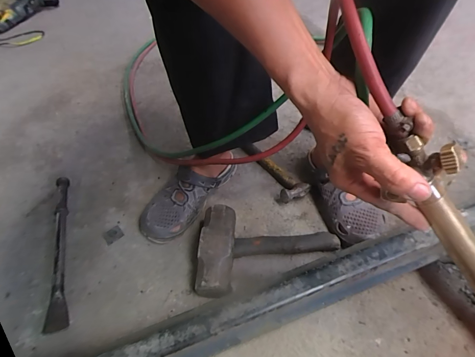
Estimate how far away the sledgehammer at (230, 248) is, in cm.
52.6
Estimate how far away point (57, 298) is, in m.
0.59
